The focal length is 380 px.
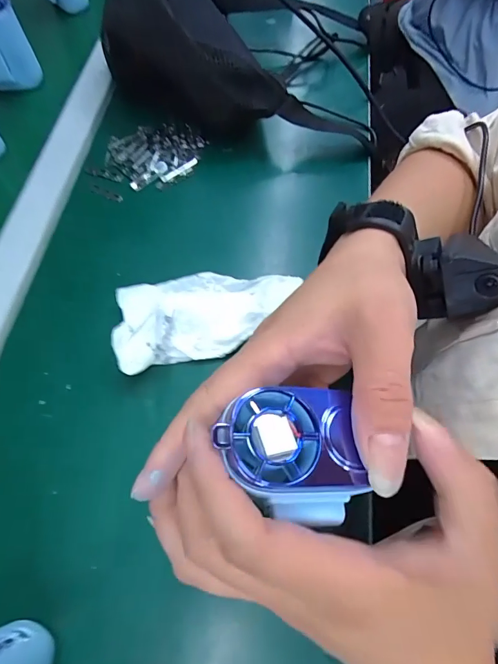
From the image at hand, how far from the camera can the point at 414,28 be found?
2.349ft

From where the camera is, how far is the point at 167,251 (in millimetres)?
392

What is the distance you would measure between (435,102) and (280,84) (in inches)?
17.45

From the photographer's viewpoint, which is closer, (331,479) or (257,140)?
(331,479)

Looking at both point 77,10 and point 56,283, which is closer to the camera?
point 56,283

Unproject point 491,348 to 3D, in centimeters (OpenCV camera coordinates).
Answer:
(11.2, 0.8, 18.0)

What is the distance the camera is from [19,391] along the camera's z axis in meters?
0.335

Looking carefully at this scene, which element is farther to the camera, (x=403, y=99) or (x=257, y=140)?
(x=403, y=99)

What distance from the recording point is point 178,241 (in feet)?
1.297

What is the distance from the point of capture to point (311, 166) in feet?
1.337

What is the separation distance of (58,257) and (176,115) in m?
0.199

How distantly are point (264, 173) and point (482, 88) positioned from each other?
522mm

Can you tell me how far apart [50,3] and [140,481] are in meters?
0.688

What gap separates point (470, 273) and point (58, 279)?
34.7cm

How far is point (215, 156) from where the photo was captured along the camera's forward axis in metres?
0.400

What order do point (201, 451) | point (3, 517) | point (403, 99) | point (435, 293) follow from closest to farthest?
point (201, 451) → point (435, 293) → point (3, 517) → point (403, 99)

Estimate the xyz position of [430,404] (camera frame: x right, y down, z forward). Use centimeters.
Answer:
(9.6, 3.9, 20.5)

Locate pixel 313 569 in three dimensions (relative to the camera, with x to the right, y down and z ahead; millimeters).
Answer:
(20, 77, 122)

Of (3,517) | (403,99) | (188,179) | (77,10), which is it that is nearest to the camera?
(3,517)

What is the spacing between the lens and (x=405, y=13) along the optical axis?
29.23 inches

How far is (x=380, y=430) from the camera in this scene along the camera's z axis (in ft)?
0.441

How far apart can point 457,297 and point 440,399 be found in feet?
0.174

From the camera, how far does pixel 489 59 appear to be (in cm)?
63.7
